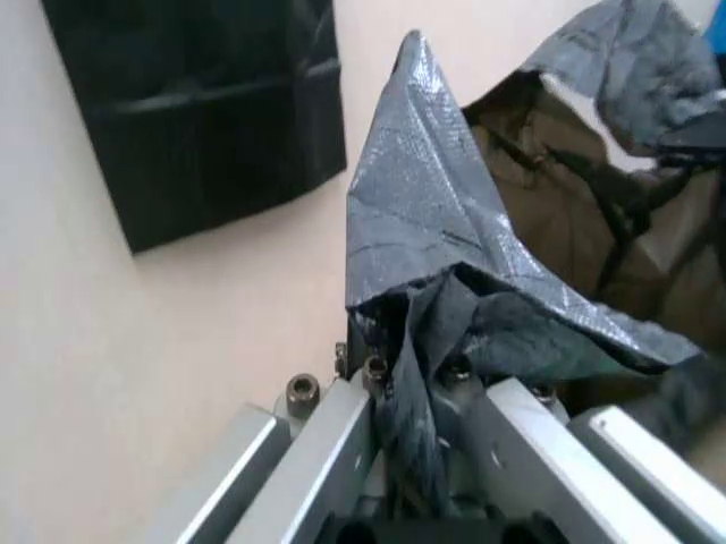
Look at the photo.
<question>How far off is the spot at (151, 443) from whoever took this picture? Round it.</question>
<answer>Looks like 52 centimeters.</answer>
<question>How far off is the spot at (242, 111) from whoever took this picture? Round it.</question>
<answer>Looks like 42 centimeters.</answer>
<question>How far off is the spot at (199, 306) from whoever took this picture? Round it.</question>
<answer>Looks like 50 centimeters.</answer>
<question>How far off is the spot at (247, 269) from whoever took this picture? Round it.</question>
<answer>Looks like 54 centimeters.</answer>
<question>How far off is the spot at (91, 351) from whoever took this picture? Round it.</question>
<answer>Looks like 43 centimeters.</answer>
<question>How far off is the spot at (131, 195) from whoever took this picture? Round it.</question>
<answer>Looks like 39 centimeters.</answer>
